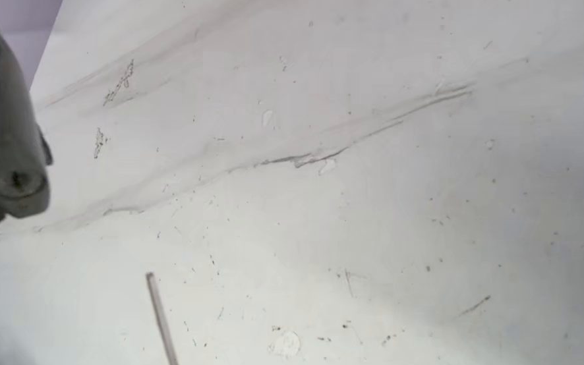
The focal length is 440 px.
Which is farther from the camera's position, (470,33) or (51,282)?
(51,282)

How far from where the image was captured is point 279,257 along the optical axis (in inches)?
10.19

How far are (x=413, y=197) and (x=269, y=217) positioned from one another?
80 millimetres

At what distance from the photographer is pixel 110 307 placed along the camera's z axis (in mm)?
315

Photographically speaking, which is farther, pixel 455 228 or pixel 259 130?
pixel 259 130

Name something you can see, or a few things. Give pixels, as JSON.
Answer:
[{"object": "key", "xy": [166, 338]}]

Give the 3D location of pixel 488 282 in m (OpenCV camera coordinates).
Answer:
(0.079, 0.039, 0.210)

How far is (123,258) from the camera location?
321mm

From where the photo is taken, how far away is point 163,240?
30.5cm

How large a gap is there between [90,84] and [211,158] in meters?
0.189

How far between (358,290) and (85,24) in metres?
0.386

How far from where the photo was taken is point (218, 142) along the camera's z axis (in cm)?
30.3

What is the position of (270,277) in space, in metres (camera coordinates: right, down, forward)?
(-0.014, 0.051, 0.258)

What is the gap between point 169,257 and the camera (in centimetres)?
29.8

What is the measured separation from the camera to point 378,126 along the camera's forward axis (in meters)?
0.251

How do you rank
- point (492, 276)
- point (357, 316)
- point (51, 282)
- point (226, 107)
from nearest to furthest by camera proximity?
point (492, 276)
point (357, 316)
point (226, 107)
point (51, 282)

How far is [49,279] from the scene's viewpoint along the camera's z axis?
360mm

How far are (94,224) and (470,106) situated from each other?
28.1cm
